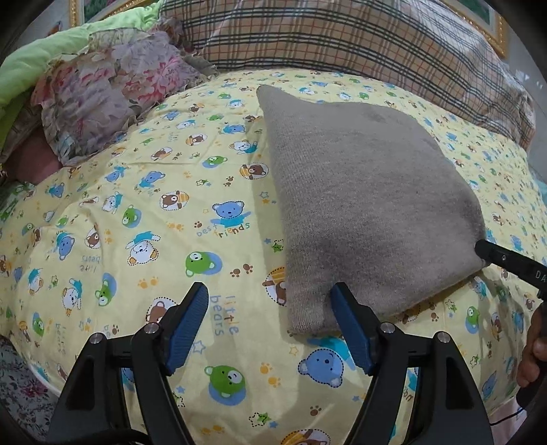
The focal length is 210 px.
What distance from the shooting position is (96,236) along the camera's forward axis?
157 mm

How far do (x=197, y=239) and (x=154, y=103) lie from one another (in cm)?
37.3

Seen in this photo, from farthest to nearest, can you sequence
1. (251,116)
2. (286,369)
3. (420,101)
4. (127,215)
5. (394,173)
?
(420,101) > (251,116) > (127,215) > (394,173) > (286,369)

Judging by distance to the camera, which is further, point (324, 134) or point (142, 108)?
point (142, 108)

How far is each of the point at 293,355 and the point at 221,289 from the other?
65 millimetres

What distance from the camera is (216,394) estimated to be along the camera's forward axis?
0.312 ft

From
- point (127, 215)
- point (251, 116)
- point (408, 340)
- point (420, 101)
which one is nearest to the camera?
point (408, 340)

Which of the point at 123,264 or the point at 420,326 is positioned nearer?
the point at 420,326

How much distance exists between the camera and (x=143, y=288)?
13.1 centimetres

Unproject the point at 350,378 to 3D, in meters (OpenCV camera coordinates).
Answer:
(0.050, 0.091, 0.100)

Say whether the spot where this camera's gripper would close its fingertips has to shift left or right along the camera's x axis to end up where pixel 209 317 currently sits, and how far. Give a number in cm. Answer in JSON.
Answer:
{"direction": "left", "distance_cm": 3.9}

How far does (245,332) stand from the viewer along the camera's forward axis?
12.0cm

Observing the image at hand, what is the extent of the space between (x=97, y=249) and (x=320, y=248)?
0.190m

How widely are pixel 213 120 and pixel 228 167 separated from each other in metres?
0.139

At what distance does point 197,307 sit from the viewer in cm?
9.8

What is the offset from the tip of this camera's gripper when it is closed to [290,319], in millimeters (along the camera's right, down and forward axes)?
(12, 16, -20)

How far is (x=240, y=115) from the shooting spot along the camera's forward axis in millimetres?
313

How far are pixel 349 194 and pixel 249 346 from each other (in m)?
0.114

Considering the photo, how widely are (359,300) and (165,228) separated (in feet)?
0.523

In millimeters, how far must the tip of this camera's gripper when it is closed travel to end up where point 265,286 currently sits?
12

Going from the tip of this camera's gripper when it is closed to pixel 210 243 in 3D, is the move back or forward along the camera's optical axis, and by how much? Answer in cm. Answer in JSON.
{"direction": "forward", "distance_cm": 3.3}

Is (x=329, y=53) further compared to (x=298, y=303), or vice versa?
(x=329, y=53)

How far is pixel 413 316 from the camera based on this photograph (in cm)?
12.0

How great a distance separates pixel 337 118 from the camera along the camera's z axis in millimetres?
181

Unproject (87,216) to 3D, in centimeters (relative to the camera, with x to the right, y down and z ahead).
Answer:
(-20.5, -1.5, 17.2)

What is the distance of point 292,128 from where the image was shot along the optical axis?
0.554 ft

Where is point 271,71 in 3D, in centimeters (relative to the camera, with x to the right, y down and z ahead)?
(0.7, -39.3, 41.7)
